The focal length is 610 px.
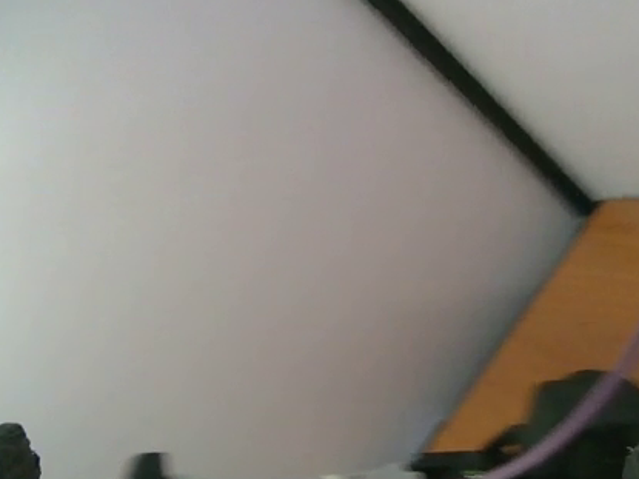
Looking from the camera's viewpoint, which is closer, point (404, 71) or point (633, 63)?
point (633, 63)

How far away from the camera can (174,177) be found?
759 mm

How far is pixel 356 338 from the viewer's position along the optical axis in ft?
2.820

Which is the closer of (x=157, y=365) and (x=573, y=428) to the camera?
(x=573, y=428)

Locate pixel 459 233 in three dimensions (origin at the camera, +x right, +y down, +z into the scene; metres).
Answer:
(0.208, -0.009, 0.893)

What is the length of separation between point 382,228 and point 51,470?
21.00 inches

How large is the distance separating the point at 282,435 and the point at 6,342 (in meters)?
0.375

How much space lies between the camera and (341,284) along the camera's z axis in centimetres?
84.5

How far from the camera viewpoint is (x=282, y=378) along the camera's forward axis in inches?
32.72

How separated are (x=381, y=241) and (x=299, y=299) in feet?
0.468

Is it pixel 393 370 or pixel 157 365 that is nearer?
pixel 157 365

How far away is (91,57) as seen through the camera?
712 millimetres

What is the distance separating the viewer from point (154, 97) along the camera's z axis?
74.0 centimetres

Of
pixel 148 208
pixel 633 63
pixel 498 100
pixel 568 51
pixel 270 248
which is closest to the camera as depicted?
pixel 633 63

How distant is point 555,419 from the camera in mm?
360

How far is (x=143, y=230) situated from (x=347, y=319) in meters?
0.303

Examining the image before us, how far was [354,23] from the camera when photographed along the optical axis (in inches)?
32.03

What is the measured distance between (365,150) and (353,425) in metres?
0.395

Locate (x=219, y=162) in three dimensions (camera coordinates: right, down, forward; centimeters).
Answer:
(-12.8, -9.8, 77.5)

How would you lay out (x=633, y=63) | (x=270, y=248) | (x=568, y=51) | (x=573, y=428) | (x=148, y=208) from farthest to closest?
(x=270, y=248), (x=148, y=208), (x=568, y=51), (x=633, y=63), (x=573, y=428)

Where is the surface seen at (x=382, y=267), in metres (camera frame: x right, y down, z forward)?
(0.090, 0.040, 0.861)

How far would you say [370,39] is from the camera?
0.822 meters

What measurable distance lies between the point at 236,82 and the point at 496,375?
0.518 meters
